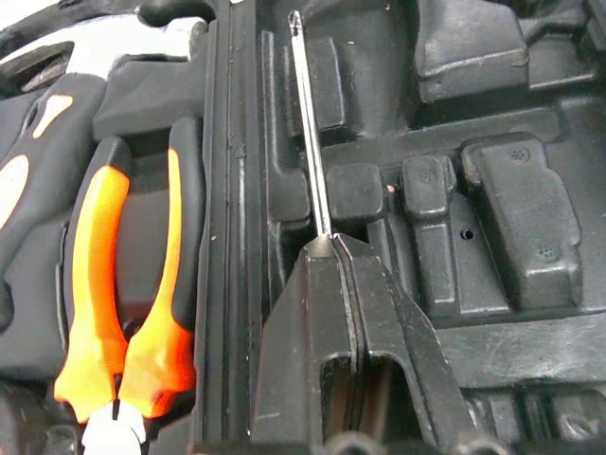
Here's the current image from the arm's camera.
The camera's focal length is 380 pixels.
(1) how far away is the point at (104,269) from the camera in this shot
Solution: 129 millimetres
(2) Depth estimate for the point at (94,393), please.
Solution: 109 millimetres
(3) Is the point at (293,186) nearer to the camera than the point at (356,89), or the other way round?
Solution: The point at (293,186)
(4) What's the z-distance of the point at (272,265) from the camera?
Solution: 111 millimetres
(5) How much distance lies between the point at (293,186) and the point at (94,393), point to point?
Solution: 86 millimetres
